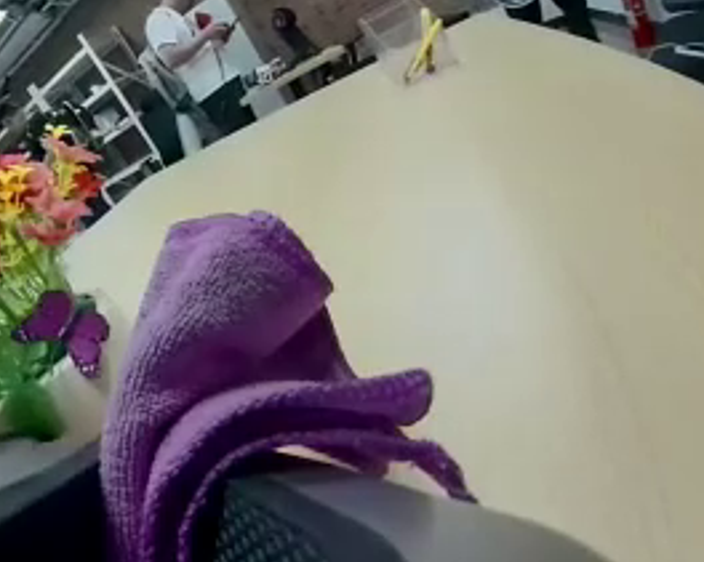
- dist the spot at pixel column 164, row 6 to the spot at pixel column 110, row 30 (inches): 91
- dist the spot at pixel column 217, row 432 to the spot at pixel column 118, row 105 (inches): 177
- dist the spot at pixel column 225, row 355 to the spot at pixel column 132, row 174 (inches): 178
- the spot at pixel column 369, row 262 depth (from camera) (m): 0.30
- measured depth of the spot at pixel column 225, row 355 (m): 0.08
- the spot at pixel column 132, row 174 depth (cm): 381
